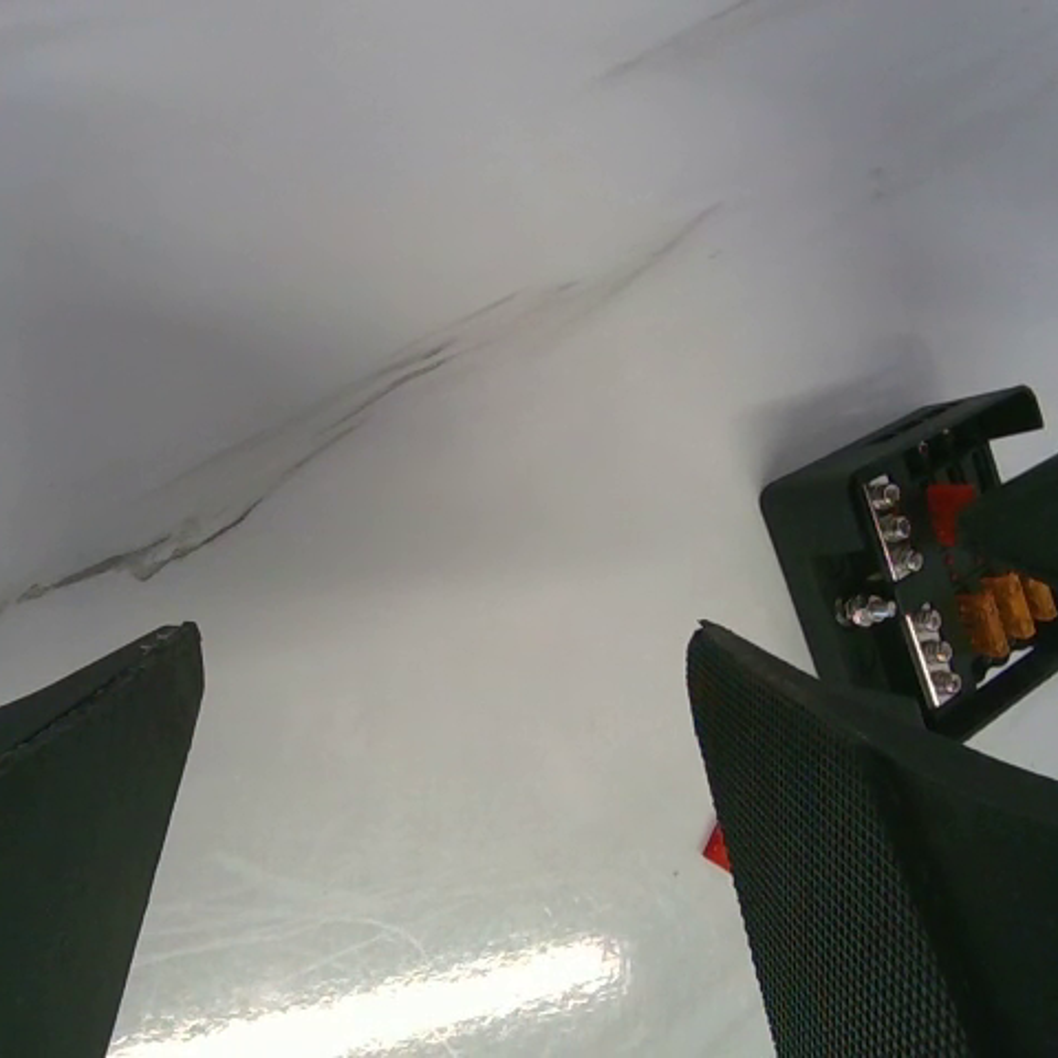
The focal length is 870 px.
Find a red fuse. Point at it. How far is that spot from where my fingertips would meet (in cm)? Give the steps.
Where the fingertips would meet: pixel (406, 636), depth ≈ 15.0 cm
Red fuse: pixel (944, 497), depth ≈ 25.1 cm
Ahead = object depth - fingertip depth = 25.1 - 15.0 = 10.1 cm
Right of the fingertips ≈ 15.3 cm
Down from the fingertips ≈ -2.8 cm
Distance = sqrt(ahead^2 + right^2 + down^2) = sqrt(10.1^2 + 15.3^2 + (-2.8)^2) = 18.5 cm
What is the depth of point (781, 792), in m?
0.103
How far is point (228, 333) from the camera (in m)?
0.201
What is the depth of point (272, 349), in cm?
20.5
